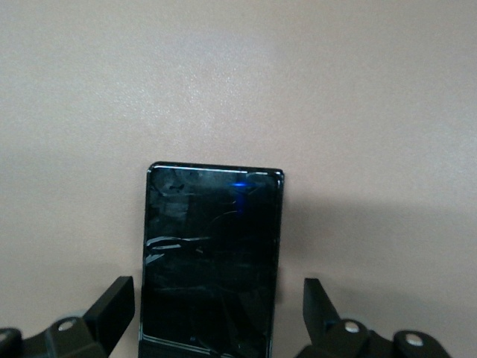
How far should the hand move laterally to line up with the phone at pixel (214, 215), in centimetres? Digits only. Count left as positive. 0.3
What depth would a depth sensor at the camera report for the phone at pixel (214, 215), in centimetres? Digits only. 14.9
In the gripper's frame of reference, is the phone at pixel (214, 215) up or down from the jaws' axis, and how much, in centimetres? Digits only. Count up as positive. 4.3
